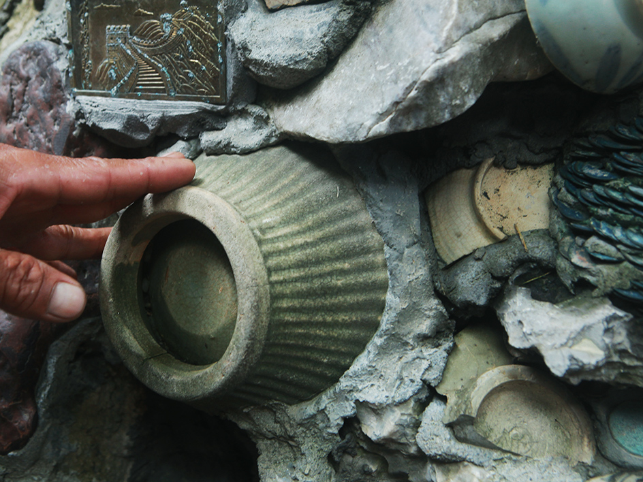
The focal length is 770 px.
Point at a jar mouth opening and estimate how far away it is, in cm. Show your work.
Pixel: (150, 338)
Edges: (169, 192), (201, 401)
Size in pixels = sqrt((201 - 169)^2 + (401 - 192)^2) = 211 px
Physical size ≈ 8.9 cm
Depth = focal length * physical size / size in pixels = 770 * 8.9 / 211 = 32.5 cm
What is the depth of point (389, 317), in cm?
32.8
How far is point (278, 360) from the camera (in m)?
0.313
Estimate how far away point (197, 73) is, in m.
0.353
